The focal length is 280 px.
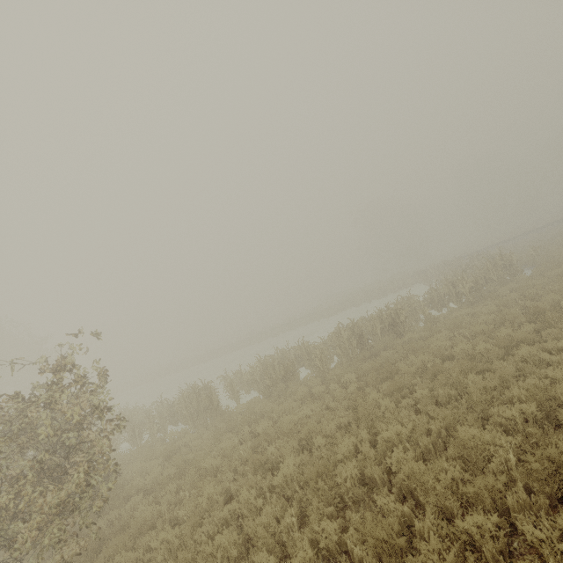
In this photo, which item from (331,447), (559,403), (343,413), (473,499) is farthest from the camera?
(343,413)

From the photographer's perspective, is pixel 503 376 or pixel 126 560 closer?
pixel 126 560

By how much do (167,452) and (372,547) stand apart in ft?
31.0

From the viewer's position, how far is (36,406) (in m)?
6.31

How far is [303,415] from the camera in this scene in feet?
30.3

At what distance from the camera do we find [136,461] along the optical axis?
36.3 feet

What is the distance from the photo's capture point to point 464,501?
403cm

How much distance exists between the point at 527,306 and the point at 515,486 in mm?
9839

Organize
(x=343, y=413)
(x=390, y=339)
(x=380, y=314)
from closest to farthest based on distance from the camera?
(x=343, y=413) < (x=390, y=339) < (x=380, y=314)

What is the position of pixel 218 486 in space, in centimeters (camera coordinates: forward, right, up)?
(668, -149, -485)

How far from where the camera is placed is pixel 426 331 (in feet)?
40.3

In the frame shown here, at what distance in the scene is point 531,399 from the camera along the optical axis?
210 inches

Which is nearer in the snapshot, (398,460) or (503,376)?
(398,460)

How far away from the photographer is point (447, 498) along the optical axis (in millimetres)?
4273

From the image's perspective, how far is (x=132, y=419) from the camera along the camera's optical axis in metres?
14.9

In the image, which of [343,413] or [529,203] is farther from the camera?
[529,203]

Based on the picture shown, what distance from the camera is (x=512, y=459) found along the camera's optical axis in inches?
174

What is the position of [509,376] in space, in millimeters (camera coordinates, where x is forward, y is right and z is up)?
(6730, 5458, -2261)

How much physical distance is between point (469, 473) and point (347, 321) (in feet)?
87.5

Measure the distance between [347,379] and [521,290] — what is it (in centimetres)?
938
